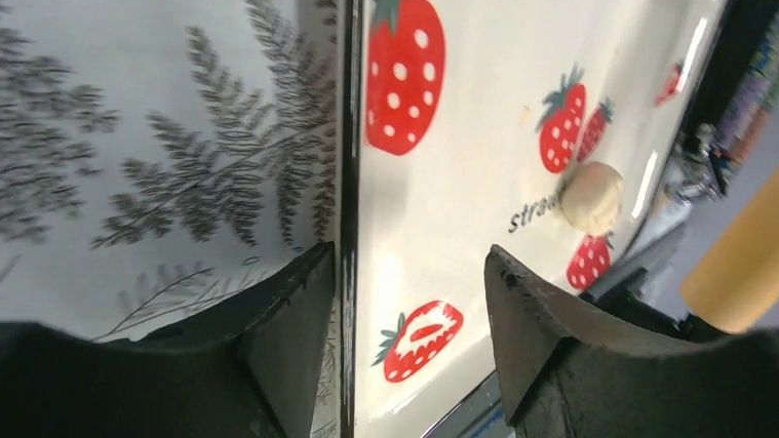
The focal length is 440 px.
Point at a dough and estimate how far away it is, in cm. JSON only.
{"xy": [591, 197], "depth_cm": 27.6}
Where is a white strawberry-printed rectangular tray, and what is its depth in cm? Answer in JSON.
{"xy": [537, 43], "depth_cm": 19.4}
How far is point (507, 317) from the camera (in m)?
0.10
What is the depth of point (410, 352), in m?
0.22
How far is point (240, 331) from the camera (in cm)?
7.3
